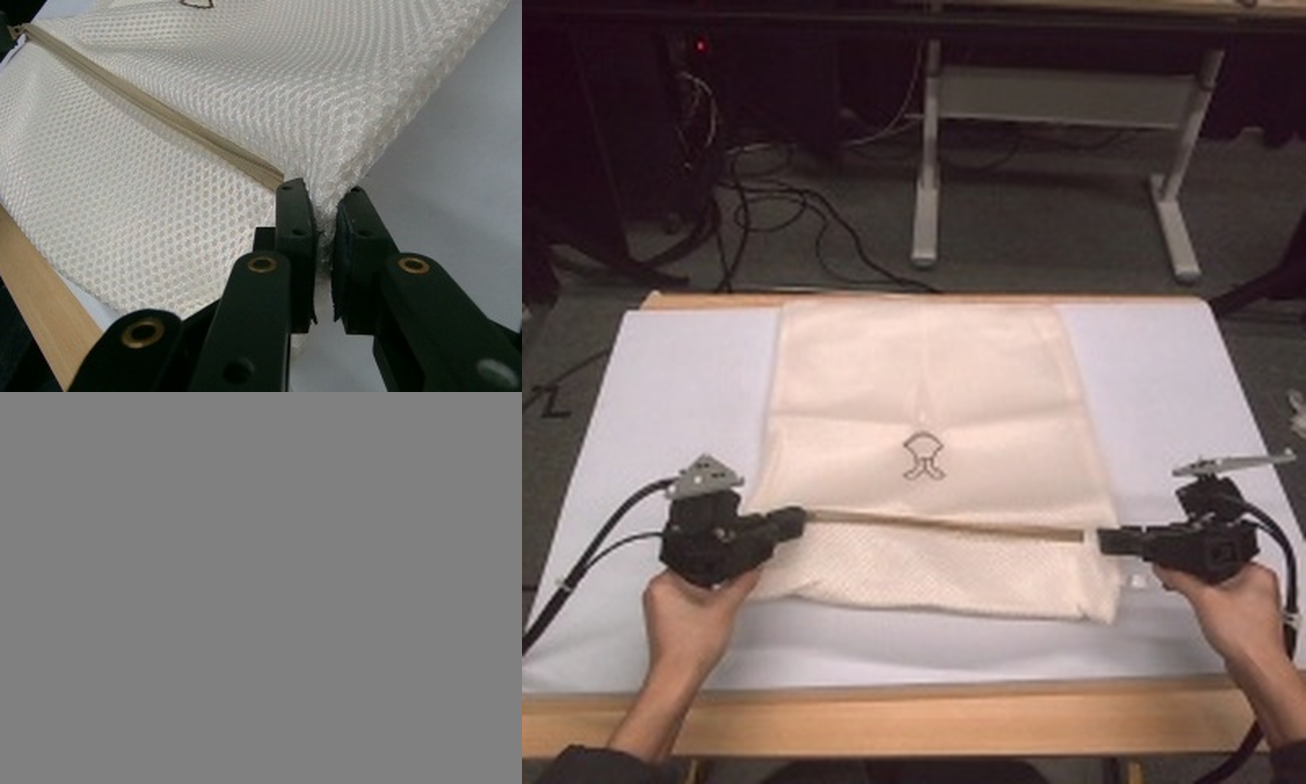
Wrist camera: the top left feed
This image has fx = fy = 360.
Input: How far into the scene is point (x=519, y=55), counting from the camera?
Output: Depth: 15.0 centimetres.
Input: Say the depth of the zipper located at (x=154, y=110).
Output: Approximately 19.9 centimetres.
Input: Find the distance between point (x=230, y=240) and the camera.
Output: It's 14.6 centimetres away.
